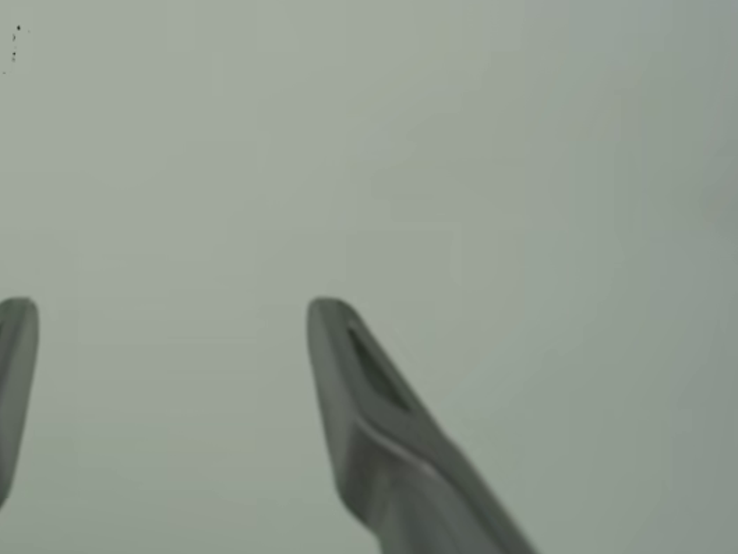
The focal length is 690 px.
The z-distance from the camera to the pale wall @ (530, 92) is 648 millimetres.
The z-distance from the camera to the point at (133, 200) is 601 millimetres.
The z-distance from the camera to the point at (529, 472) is 648 millimetres.
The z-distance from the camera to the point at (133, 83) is 600 millimetres.
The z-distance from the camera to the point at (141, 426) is 601 millimetres.
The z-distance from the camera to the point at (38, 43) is 587 millimetres.
